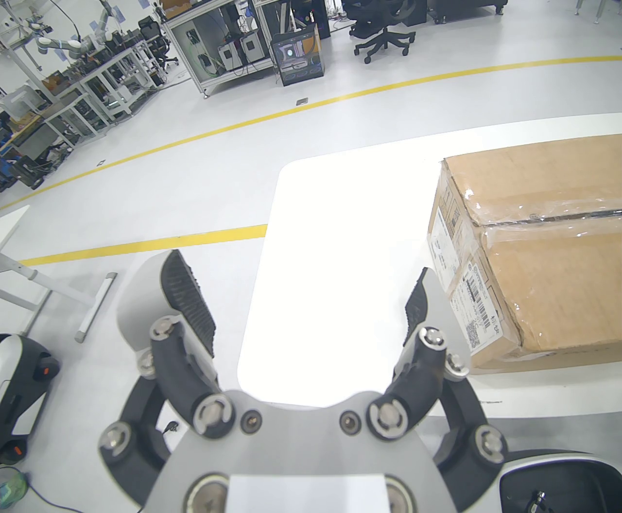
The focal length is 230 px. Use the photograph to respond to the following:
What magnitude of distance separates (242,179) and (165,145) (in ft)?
3.89

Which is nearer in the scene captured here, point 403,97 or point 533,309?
point 533,309

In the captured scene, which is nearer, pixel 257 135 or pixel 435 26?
pixel 257 135

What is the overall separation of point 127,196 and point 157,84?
2.81m

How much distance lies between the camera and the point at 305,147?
5.338 ft

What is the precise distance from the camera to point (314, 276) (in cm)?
39.8

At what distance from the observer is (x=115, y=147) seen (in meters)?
2.44

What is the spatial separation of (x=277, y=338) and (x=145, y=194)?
198.7 cm

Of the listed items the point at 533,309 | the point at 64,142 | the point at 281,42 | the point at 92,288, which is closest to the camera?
the point at 533,309

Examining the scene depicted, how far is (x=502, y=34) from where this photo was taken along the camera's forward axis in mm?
1958

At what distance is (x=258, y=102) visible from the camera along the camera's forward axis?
2.19 m

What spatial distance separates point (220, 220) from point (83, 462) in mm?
1303

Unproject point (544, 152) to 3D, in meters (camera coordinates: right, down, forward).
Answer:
(0.268, -0.118, 0.233)

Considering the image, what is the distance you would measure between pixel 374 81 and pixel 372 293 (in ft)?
7.45

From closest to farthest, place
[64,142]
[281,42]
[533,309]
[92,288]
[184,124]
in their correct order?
[533,309]
[92,288]
[281,42]
[184,124]
[64,142]

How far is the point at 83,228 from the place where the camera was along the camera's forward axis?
175.1 centimetres

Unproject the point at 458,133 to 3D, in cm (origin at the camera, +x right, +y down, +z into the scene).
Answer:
(35.0, -28.1, 49.6)

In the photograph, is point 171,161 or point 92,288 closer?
point 92,288

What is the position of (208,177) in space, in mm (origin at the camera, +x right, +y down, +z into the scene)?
(-699, -617, 1715)

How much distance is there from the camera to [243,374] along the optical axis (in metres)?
0.34

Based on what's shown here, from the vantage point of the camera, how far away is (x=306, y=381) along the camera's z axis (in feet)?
1.05

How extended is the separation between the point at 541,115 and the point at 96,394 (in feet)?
9.43

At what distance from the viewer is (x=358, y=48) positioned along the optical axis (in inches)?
88.38
